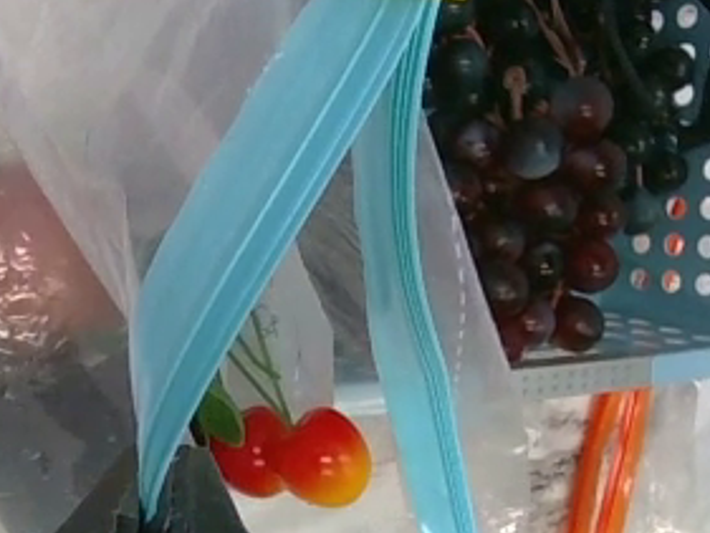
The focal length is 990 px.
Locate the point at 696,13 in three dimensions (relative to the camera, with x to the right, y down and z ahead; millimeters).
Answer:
(124, -93, 396)

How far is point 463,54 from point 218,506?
0.855 ft

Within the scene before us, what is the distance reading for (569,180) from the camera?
1.158 ft

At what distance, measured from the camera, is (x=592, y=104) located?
1.131ft

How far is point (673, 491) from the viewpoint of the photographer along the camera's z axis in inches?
17.30

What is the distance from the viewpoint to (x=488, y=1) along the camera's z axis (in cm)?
36.0

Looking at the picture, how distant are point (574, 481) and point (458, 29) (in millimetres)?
212

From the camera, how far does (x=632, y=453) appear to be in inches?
17.47

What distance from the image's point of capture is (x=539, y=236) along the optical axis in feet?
1.170

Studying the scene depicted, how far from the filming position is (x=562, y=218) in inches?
13.78

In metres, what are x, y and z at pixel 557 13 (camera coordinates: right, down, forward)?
(0.068, -0.087, 0.364)

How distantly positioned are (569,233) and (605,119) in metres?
0.040

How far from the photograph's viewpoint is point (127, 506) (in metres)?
0.111

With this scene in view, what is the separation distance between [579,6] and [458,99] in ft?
0.194
